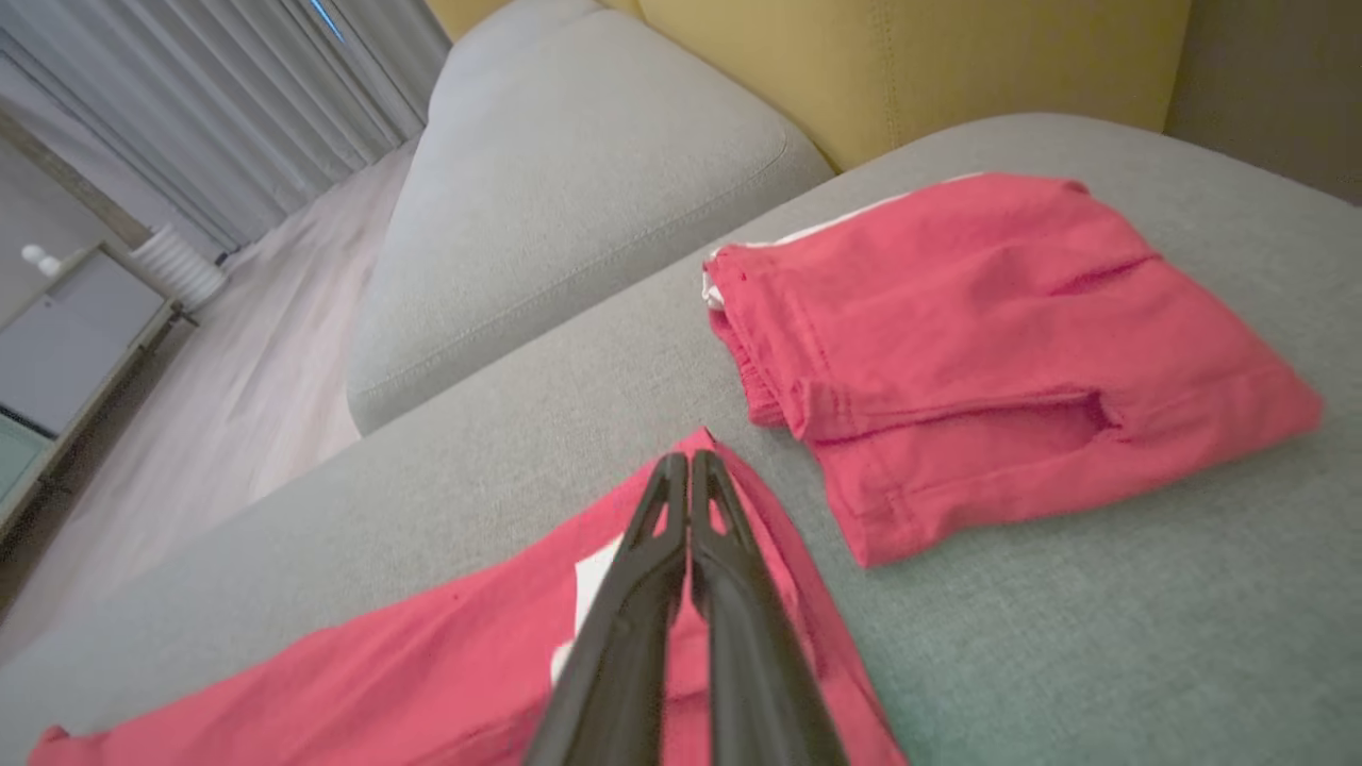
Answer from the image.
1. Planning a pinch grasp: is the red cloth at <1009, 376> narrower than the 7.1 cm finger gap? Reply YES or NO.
NO
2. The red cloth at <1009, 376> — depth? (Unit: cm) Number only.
16.5
